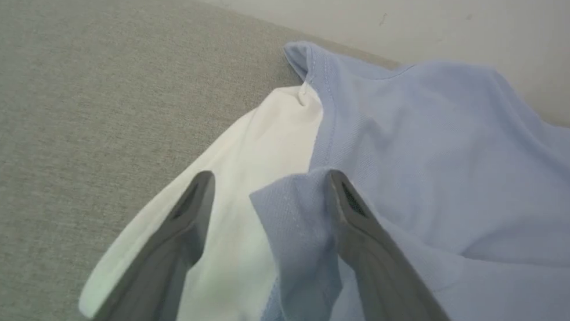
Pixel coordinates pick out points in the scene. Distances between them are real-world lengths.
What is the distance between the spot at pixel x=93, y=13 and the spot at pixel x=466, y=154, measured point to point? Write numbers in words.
Thirty-four centimetres

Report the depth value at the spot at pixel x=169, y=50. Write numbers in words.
Twenty-three centimetres

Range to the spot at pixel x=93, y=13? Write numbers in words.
Twenty-three centimetres

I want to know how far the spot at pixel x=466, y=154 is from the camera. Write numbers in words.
Twenty-three centimetres

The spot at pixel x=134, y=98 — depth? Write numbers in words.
Nineteen centimetres

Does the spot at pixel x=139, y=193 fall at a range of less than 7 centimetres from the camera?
No

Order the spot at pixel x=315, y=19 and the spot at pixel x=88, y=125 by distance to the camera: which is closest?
The spot at pixel x=88, y=125

